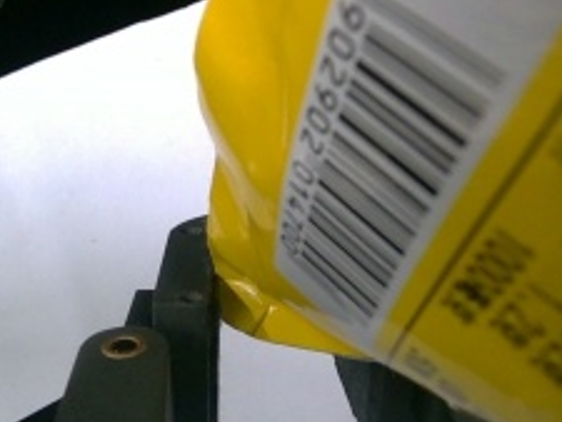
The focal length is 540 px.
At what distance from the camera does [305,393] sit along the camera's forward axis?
8.06 inches

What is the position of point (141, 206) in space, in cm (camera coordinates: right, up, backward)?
(-7.3, 0.3, -27.8)

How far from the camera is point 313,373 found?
0.210 metres

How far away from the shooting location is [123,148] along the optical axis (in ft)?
1.013

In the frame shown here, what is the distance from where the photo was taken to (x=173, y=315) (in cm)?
8.2

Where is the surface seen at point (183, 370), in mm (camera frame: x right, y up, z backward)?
(-15, -25, -82)

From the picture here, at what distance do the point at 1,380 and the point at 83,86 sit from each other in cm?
20.5

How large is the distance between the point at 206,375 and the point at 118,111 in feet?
0.912

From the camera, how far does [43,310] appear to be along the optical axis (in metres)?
0.241

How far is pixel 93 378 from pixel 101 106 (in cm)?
29.8

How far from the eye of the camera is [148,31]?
0.386m

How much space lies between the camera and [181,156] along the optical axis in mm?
299

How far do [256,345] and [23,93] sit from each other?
0.251 m

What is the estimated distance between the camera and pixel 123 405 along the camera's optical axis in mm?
62

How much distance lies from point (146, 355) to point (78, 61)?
0.348 metres

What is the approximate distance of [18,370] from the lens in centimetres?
22.2

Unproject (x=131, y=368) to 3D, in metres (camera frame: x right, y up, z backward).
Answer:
(-0.020, -0.021, -0.069)
